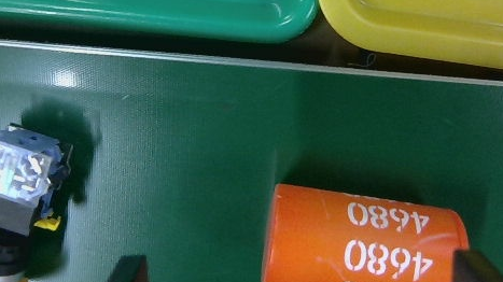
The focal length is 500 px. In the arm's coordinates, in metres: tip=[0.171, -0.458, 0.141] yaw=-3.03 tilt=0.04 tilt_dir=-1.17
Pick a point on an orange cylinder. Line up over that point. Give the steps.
Orange cylinder: at (339, 249)
Spot straight below the gripper: (290, 213)
Offset right in the image ≈ 0.020 m
Offset up in the image ≈ -0.013 m
Image right, in the arm's axes = (cos(yaw), sin(yaw)) = (cos(-3.03), sin(-3.03)) = (-0.994, -0.111)
Image up, in the arm's axes = (-sin(yaw), cos(yaw)) = (0.111, -0.994)
Move = offset right · image right + offset up · image up = 0.020 · (-0.994, -0.111) + (-0.013) · (0.111, -0.994) = (-0.021, 0.011) m
Target = tip + move = (0.171, -0.458) + (-0.021, 0.011) = (0.150, -0.447) m
Distance to move = √((-0.021)² + 0.011²) = 0.024 m
Lined up before the move (within 0.02 m)? 0.024 ≥ 0.02, so no
